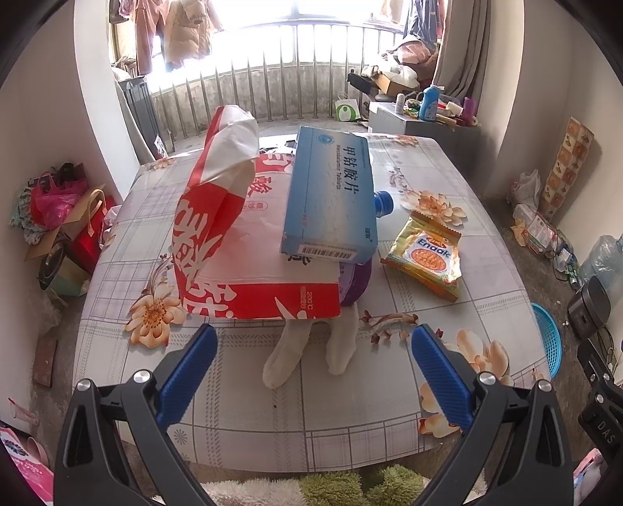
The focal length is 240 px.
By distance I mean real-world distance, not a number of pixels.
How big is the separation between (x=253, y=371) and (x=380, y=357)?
4.51 inches

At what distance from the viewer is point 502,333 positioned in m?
0.199

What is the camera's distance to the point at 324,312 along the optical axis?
0.603 feet

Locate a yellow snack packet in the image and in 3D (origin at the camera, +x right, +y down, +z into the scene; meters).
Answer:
(426, 255), at (0.138, -0.008, 0.264)

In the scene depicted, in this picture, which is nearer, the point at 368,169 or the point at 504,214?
the point at 368,169

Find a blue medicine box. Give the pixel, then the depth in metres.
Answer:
(331, 195), 0.186 metres

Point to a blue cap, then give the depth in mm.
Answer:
(384,202), 272 mm

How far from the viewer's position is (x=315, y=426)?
0.161 meters

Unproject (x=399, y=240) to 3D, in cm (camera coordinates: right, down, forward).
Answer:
(11.0, -2.7, 28.5)

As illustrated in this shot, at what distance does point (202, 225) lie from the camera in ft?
0.408

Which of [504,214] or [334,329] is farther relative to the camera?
[504,214]

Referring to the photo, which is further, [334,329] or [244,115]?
[334,329]

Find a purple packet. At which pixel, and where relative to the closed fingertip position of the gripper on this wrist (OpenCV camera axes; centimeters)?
(356, 278), offset (4.0, -2.0, 7.7)

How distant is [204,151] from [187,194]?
31 millimetres

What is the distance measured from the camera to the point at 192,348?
85 millimetres

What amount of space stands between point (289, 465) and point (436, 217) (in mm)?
357

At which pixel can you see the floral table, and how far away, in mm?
[241, 405], 172 mm

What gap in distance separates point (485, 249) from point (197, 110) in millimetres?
2537

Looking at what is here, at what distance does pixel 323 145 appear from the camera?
0.208m

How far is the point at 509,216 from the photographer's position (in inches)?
42.32

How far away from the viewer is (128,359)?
191mm

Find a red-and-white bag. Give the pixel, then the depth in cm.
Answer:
(234,249), 19.2 cm

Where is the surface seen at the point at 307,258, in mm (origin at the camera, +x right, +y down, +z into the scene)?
(-3, -3, 196)
